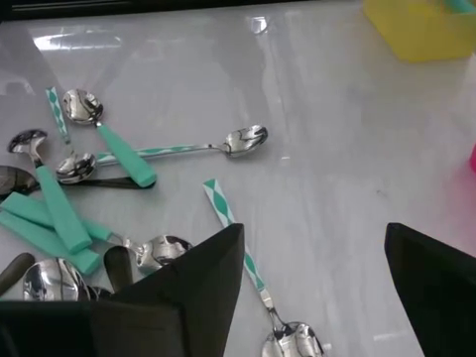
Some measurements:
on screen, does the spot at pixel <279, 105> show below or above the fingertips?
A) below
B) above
B
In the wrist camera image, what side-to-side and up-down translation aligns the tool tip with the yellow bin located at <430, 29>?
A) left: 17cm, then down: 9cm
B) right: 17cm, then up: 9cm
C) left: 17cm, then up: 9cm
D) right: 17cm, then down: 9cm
B
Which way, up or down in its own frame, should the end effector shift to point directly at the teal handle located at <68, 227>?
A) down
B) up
A
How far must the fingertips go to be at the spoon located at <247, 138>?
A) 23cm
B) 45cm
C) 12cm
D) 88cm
A
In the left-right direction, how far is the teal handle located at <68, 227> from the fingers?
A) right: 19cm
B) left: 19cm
B
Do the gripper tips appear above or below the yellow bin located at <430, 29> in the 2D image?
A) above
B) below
B
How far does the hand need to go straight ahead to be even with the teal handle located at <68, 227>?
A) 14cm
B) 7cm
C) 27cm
A
